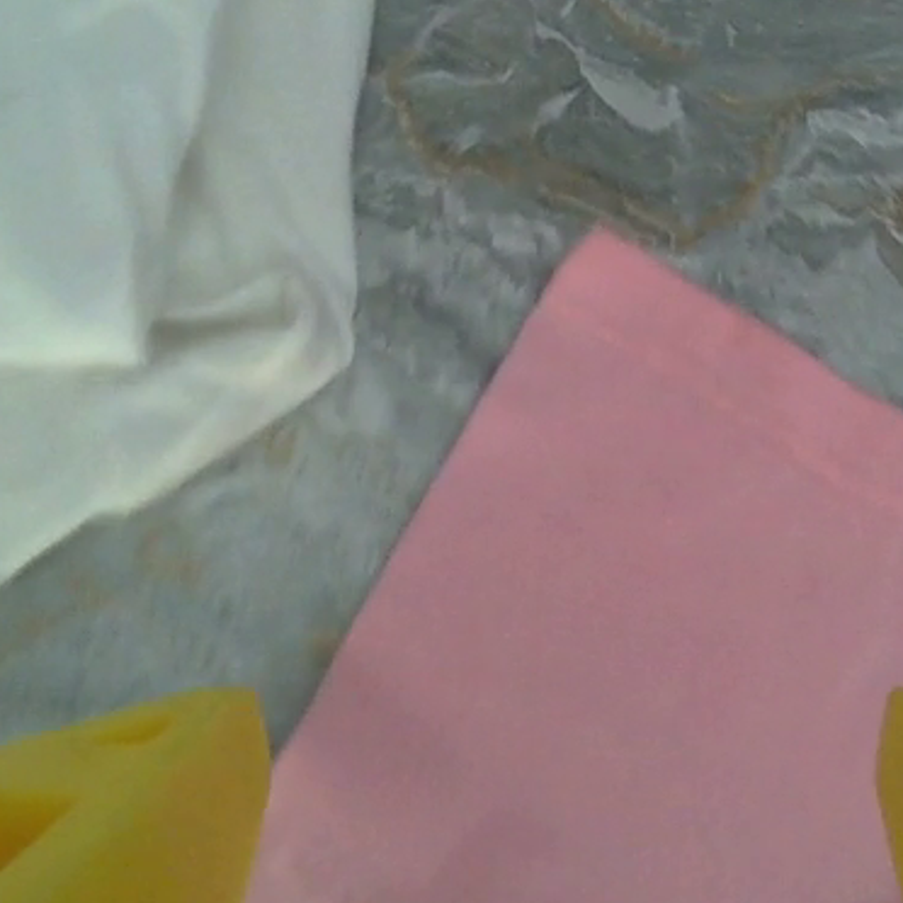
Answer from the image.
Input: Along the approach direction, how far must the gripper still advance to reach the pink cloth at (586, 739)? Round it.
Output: 9 centimeters
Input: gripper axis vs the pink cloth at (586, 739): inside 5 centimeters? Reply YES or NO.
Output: NO
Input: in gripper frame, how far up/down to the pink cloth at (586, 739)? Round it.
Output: 9 centimeters down
